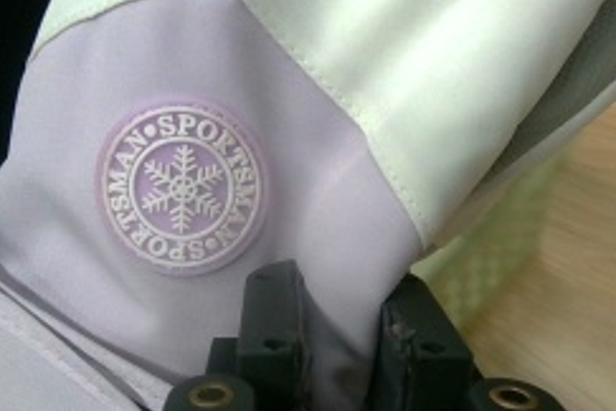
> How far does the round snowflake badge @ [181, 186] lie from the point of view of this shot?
9.1 centimetres
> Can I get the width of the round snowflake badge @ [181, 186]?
2.7 centimetres
